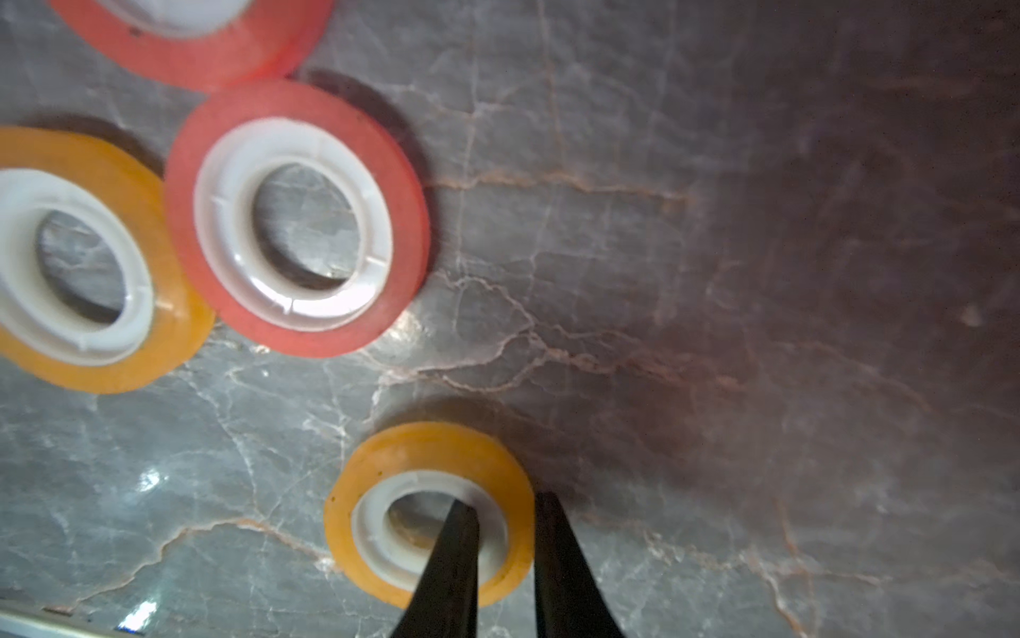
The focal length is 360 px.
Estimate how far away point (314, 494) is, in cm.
10.3
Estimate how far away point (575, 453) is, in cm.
9.7
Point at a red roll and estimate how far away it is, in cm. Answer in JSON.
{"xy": [263, 127], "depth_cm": 6.7}
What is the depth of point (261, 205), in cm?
7.8
